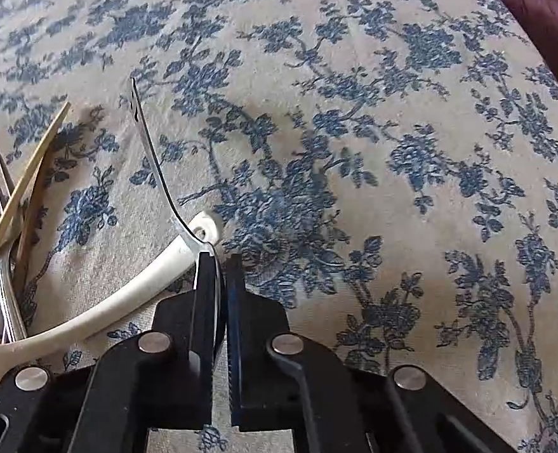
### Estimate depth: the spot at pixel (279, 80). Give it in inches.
9.0

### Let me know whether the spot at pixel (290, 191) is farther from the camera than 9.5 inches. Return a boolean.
false

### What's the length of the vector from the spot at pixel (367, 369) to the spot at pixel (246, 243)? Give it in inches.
2.9

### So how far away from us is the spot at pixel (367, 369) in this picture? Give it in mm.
145

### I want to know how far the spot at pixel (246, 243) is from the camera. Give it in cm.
17.1

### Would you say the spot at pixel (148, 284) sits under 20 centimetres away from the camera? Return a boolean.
true

